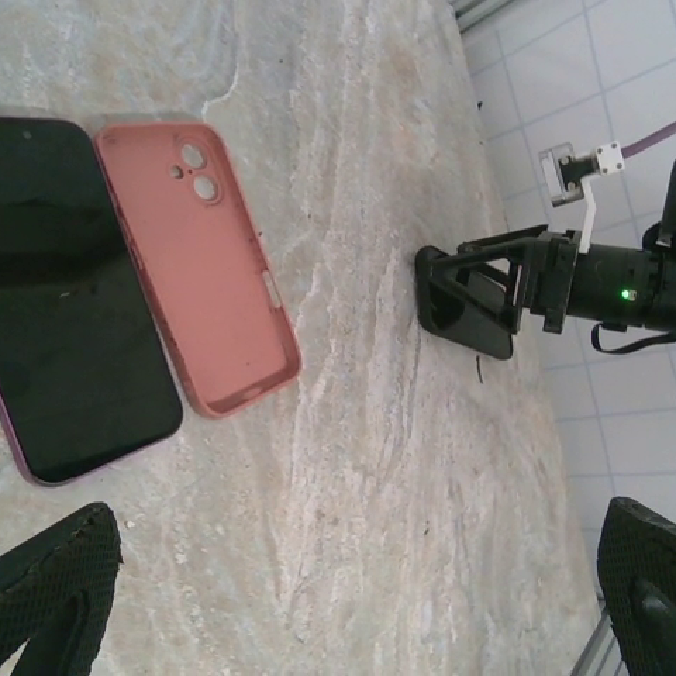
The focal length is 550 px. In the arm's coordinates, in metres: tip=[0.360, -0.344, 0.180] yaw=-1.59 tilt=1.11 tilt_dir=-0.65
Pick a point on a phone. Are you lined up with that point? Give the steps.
Phone: at (37, 296)
Where the gripper would land if lowered vertically: (4, 531)
Error right in the picture ≈ -0.007 m (as if seen from straight overhead; perspective puts the point's pixel right of the landing spot)
Error up in the picture ≈ 0.088 m
Picture right, in the arm's axes = (cos(yaw), sin(yaw)) = (cos(-1.59), sin(-1.59)) = (-0.019, -1.000)
Picture up, in the arm's axes = (-sin(yaw), cos(yaw)) = (1.000, -0.019)
Move = error right · picture right + error up · picture up = -0.007 · (-0.019, -1.000) + 0.088 · (1.000, -0.019) = (0.088, 0.005) m
Goal = tip + move = (0.360, -0.344) + (0.088, 0.005) = (0.448, -0.339) m
Distance to move = √(0.088² + 0.005²) = 0.088 m
Lined up (within 0.02 m)? 0.088 ≥ 0.02, so no
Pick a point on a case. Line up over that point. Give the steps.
Case: at (199, 268)
Where the gripper would land if lowered vertically: (4, 531)
Error right in the picture ≈ 0.069 m
Error up in the picture ≈ 0.130 m
Picture right, in the arm's axes = (cos(yaw), sin(yaw)) = (cos(-1.59), sin(-1.59)) = (-0.019, -1.000)
Picture up, in the arm's axes = (-sin(yaw), cos(yaw)) = (1.000, -0.019)
Move = error right · picture right + error up · picture up = 0.069 · (-0.019, -1.000) + 0.130 · (1.000, -0.019) = (0.129, -0.071) m
Goal = tip + move = (0.360, -0.344) + (0.129, -0.071) = (0.489, -0.415) m
Distance to move = √(0.129² + (-0.071)²) = 0.147 m
Lined up already (within 0.02 m)? 0.147 ≥ 0.02, so no
